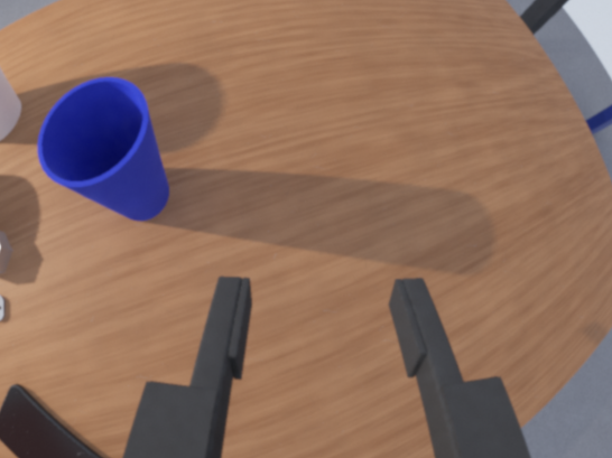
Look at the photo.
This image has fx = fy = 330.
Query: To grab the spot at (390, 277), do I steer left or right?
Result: right
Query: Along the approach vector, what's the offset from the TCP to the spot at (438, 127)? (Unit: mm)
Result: 255
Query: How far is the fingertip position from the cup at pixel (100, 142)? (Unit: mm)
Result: 194
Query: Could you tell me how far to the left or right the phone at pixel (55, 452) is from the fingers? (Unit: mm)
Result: left by 218
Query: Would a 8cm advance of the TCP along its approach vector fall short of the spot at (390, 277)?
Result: yes
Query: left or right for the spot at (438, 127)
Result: right
